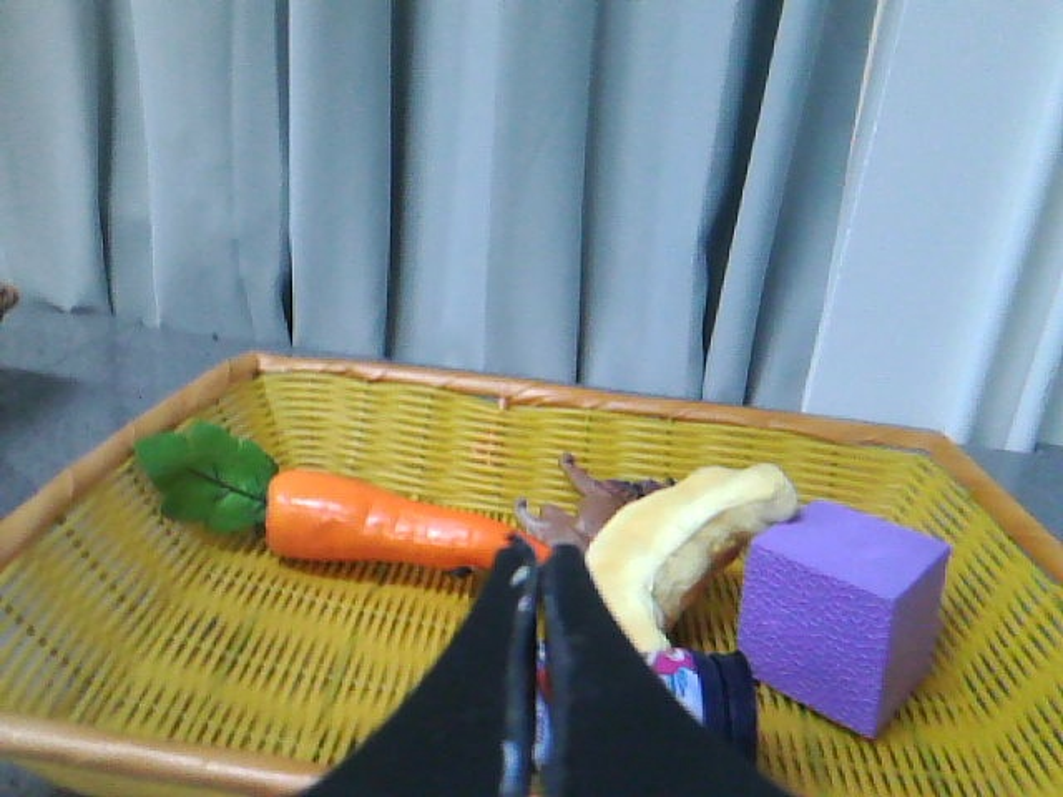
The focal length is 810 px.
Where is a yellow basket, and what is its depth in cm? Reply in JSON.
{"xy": [178, 663], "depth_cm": 31.1}
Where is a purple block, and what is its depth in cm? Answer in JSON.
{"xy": [839, 618], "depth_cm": 30.9}
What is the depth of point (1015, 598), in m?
0.332
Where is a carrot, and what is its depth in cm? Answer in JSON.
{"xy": [323, 515], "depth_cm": 36.6}
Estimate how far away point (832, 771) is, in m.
0.298
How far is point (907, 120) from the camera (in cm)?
56.5
